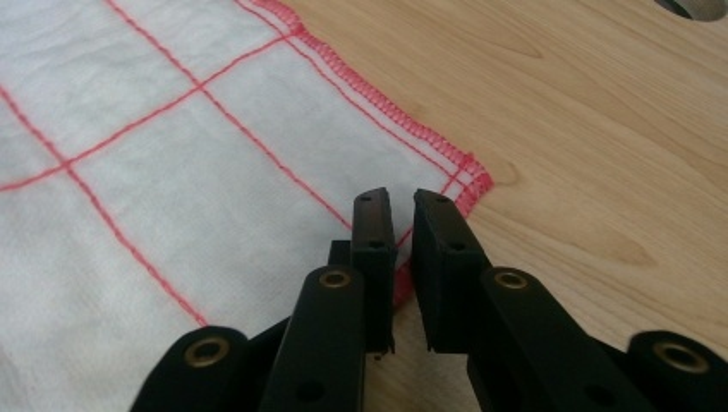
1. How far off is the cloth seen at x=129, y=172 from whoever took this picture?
Close to 9.8 centimeters.
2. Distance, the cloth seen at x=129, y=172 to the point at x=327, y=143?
Best guess: 5.4 centimeters.
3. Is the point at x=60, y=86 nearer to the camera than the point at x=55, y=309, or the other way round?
Going with the point at x=55, y=309.
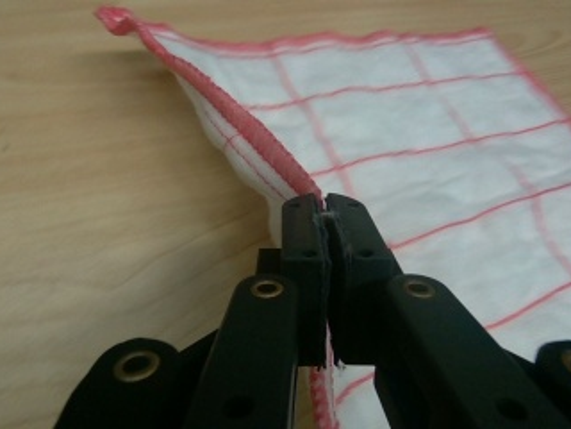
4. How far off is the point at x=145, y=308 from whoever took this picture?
Close to 13.4 centimeters.
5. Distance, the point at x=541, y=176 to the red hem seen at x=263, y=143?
Best guess: 16.9 centimeters.
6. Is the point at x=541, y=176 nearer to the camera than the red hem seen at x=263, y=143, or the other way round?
Going with the red hem seen at x=263, y=143.
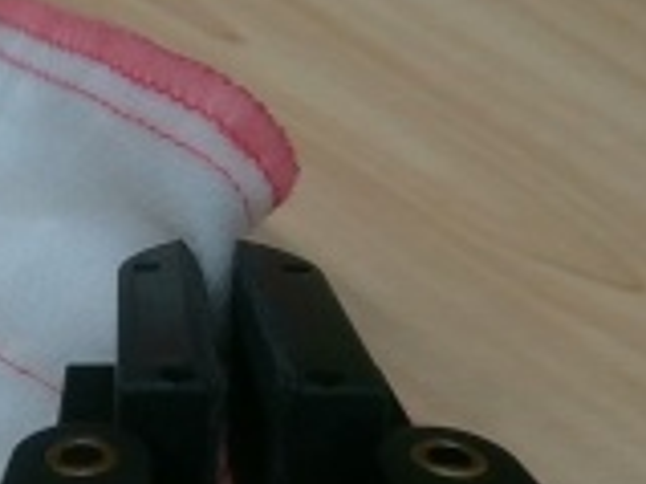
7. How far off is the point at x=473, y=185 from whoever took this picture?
Close to 19.7 centimeters.
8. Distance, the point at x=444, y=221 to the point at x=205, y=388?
Best guess: 11.9 centimeters.
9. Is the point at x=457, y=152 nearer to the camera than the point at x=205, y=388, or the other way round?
Going with the point at x=205, y=388.
